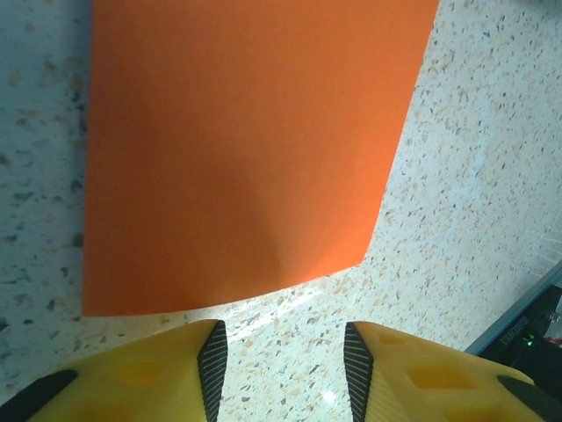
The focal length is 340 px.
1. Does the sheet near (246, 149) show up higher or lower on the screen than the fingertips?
higher
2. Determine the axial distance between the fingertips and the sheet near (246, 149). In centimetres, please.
approximately 1.8 centimetres
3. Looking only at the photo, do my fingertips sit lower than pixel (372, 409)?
no
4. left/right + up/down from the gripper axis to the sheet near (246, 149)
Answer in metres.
left by 0.010 metres, up by 0.047 metres
